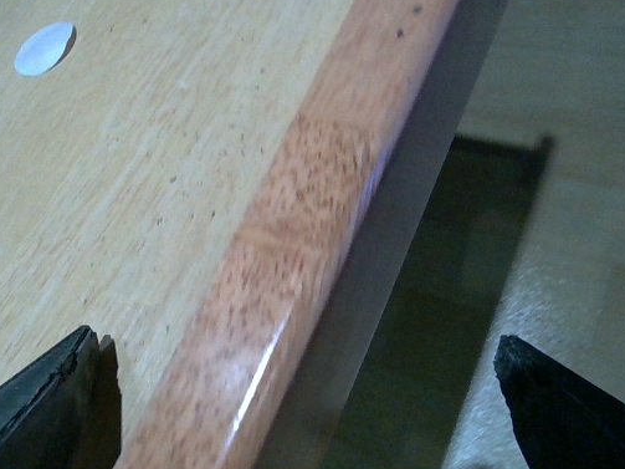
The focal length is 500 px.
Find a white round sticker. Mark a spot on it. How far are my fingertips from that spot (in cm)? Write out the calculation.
Where the fingertips would meet: at (297, 353), depth ≈ 10.2 cm
White round sticker: at (45, 49), depth ≈ 16.2 cm
Ahead = object depth - fingertip depth = 16.2 - 10.2 = 6.0 cm
Right of the fingertips ≈ -7.8 cm
Down from the fingertips ≈ -8.7 cm
Total distance = √(ahead² + right² + down²) = √(6.0² + (-7.8)² + (-8.7)²) = 13.1 cm
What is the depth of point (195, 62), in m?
0.135
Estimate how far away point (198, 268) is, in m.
0.104
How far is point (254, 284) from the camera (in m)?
0.079
